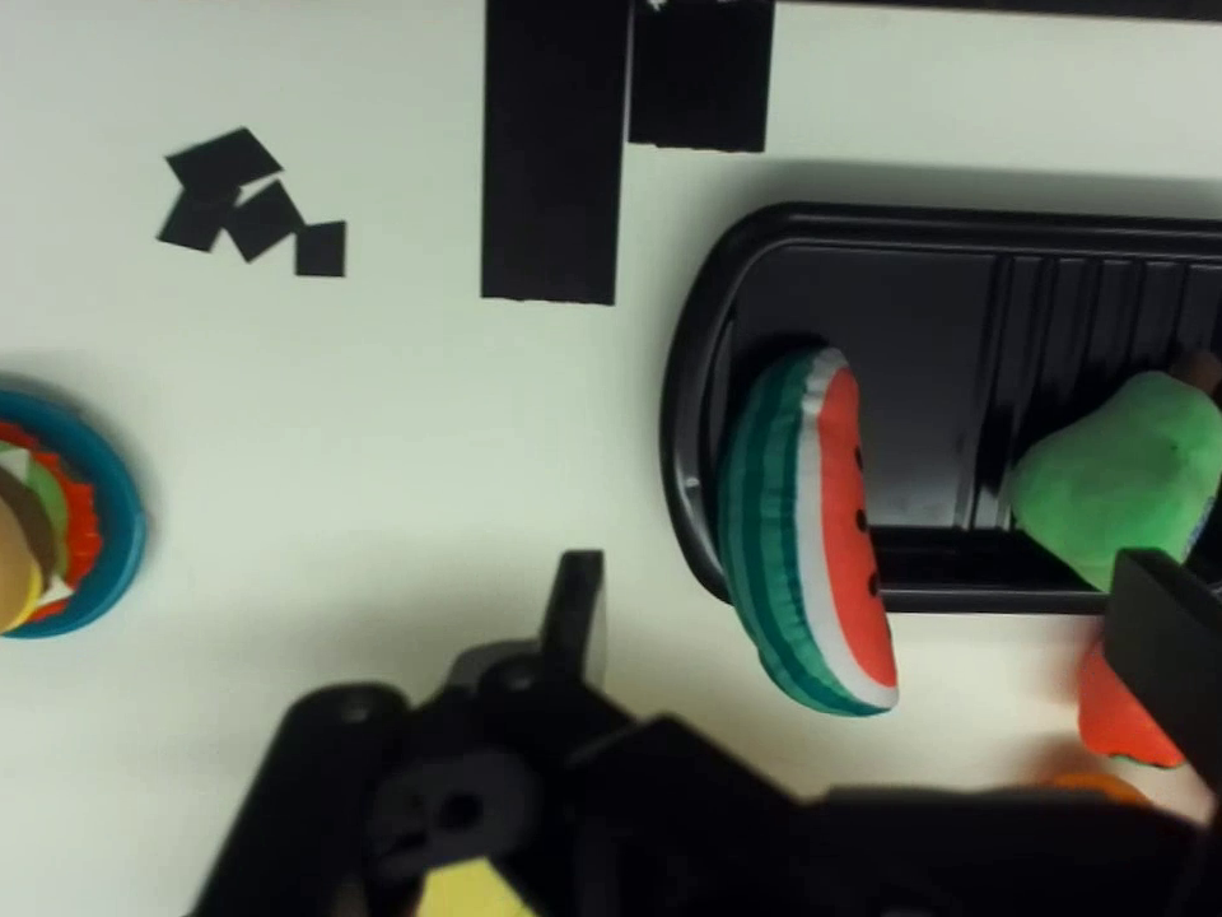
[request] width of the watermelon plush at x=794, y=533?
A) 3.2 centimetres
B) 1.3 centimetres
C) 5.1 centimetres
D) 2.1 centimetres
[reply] C
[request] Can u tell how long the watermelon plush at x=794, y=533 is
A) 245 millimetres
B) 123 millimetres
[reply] B
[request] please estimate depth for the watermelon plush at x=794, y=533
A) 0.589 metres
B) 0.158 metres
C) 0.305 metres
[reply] C
